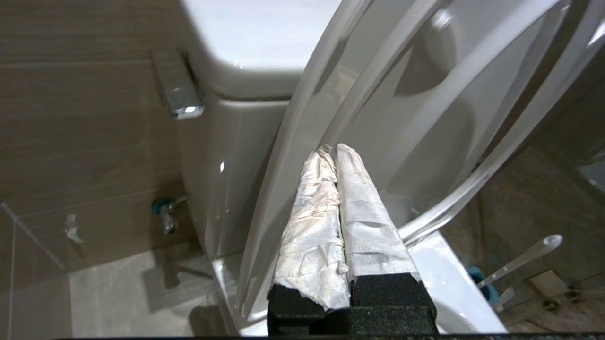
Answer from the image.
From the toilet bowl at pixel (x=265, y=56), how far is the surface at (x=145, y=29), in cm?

approx 31.3 cm

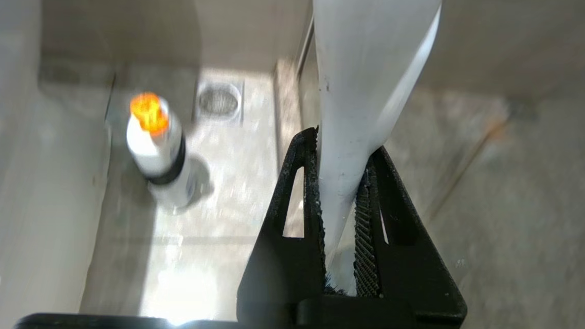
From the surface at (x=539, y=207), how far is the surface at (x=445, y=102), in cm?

approx 31.7 cm

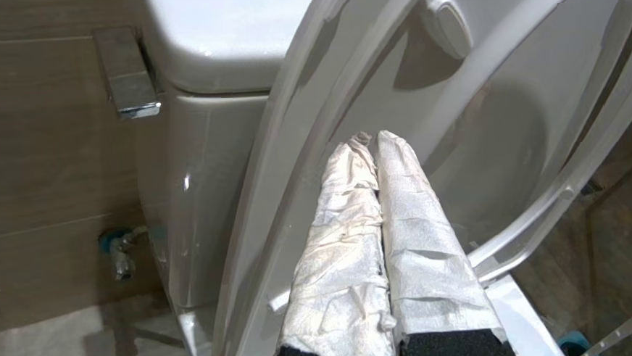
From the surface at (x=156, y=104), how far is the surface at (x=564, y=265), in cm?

approx 107.8 cm

